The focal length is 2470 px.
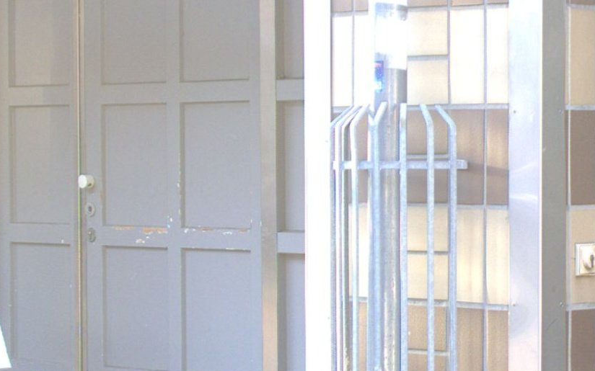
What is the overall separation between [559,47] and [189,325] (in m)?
3.30

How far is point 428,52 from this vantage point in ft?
20.9

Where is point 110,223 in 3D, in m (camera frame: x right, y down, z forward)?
(-0.71, 0.15, 9.45)

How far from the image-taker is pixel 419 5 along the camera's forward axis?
6325 mm

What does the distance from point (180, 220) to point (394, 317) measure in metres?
3.08

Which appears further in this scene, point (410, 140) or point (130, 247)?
point (130, 247)

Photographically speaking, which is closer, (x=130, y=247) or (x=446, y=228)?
(x=446, y=228)

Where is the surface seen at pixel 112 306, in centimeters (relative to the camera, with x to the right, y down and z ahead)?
(-70, 46, 947)

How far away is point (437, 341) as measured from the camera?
20.7 feet

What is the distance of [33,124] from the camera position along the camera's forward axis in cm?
979

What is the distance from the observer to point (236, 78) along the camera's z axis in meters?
8.91

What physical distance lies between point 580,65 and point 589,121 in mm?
145

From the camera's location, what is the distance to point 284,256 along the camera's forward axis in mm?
8682

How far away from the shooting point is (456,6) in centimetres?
637

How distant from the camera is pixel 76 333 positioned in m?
9.60

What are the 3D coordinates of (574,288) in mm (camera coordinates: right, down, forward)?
(691, 255, 6138)

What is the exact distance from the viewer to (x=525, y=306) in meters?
6.23

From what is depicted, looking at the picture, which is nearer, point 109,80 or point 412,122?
point 412,122

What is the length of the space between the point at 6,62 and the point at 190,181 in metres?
1.16

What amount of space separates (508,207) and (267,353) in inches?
112

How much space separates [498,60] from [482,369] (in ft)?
2.56
